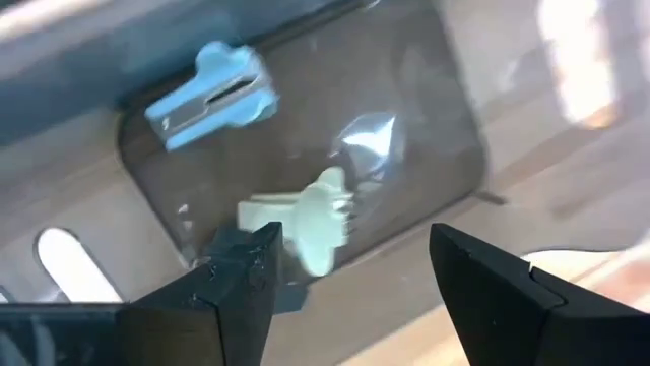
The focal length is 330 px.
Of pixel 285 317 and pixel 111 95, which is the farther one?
pixel 285 317

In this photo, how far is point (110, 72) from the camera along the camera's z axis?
131 mm

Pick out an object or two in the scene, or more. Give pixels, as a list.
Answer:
- clear bin (446, 153)

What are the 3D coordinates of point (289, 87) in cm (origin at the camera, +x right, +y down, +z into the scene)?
(-1.8, -4.8, 16.1)

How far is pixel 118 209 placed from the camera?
0.506 ft

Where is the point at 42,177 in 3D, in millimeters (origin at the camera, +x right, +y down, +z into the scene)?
(-127, -4, 145)

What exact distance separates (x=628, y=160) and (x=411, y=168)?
0.16 meters

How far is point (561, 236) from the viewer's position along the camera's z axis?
0.22m

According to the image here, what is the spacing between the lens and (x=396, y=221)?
0.19 m

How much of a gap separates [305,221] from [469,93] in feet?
0.39

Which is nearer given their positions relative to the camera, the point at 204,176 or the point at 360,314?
the point at 204,176

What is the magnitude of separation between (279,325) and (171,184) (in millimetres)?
96

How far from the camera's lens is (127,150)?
0.15 meters

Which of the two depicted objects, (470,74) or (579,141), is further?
(579,141)

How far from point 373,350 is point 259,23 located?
0.19 m

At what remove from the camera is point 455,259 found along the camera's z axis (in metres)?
0.09

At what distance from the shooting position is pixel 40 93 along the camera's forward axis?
0.12 m

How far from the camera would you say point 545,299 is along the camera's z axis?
0.198ft
